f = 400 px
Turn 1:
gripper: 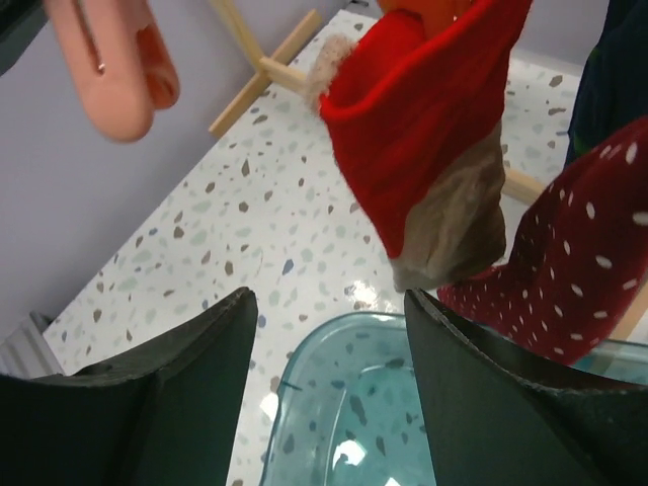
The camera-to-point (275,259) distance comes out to fifty-one centimetres.
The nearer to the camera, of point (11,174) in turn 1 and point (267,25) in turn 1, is point (11,174) in turn 1.
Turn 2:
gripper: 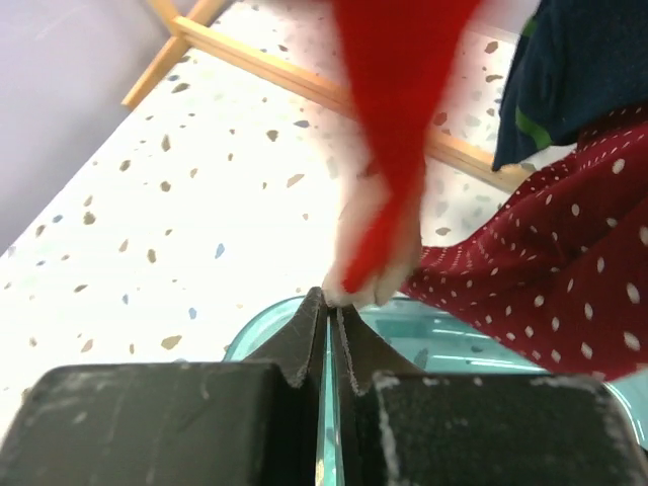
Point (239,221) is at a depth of forty-six centimetres.
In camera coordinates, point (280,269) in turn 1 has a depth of fifty centimetres.
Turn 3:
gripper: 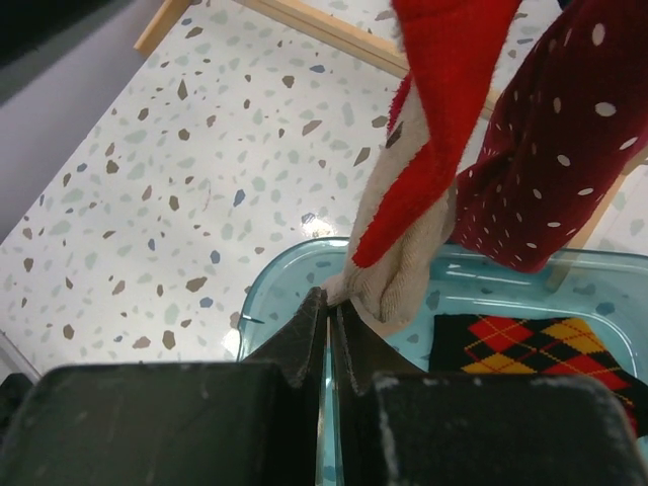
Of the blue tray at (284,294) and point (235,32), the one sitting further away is point (235,32).
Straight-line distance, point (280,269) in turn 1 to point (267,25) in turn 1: forty centimetres.
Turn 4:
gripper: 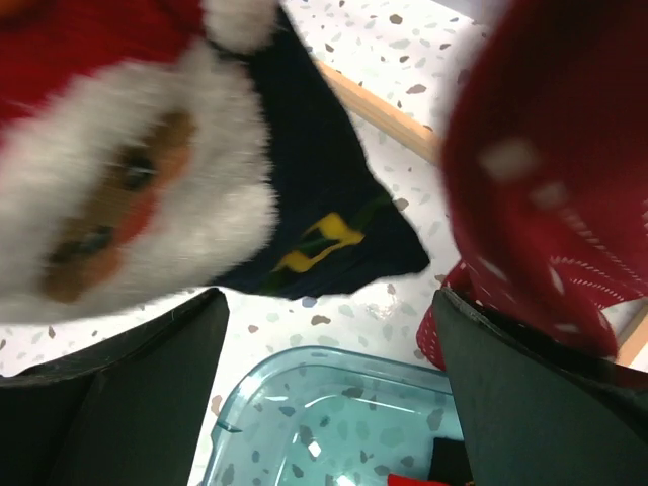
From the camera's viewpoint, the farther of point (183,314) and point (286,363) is point (286,363).
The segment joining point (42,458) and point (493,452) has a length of nine centimetres.
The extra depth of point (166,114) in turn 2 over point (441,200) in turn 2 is twelve centimetres.
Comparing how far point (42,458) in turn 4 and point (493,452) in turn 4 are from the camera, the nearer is point (42,458) in turn 4.
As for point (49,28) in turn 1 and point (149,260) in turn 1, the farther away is point (149,260) in turn 1.
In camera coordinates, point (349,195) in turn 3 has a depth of forty-three centimetres.
